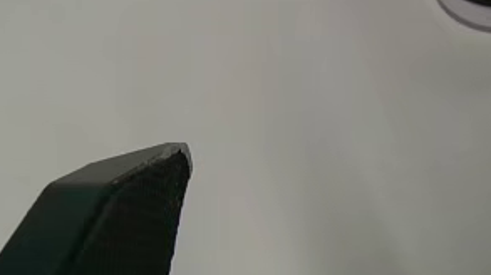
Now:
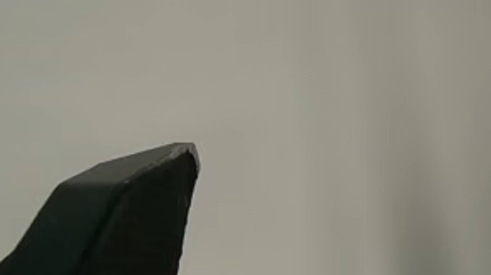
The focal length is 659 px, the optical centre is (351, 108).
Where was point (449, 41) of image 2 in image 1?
[253, 196]
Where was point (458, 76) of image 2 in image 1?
[267, 237]
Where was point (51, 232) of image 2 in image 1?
on the gripper
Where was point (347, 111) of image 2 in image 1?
out of view
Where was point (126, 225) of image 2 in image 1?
on the gripper
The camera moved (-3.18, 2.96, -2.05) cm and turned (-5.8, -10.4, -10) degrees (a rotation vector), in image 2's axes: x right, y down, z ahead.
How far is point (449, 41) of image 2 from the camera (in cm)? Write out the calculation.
In image 1: (253, 196)
Lens distortion: small
Corrected for the turn = (253, 196) rotated by (5.8, 10.4, 10) degrees = (365, 121)
Shift in x = 365 − 449 = -84 px
Pixels from centre = 365 − 351 = 14 px
Depth = (focal length × move right − pixels from centre × move ahead) ÷ shift = (659 × (-3.18) − 14 × (-2.05)) ÷ (-84) = (-2095.62 − (-28.7)) ÷ (-84) = -2066.92 ÷ (-84) = 24.6 cm
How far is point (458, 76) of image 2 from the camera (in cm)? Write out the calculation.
In image 1: (267, 237)
Lens distortion: small
Corrected for the turn = (267, 237) rotated by (5.8, 10.4, 10) degrees = (372, 162)
Shift in x = 372 − 458 = -86 px
Pixels from centre = 372 − 351 = 21 px
Depth = (focal length × move right − pixels from centre × move ahead) ÷ shift = (659 × (-3.18) − 21 × (-2.05)) ÷ (-86) = (-2095.62 − (-43.05)) ÷ (-86) = -2052.57 ÷ (-86) = 23.9 cm
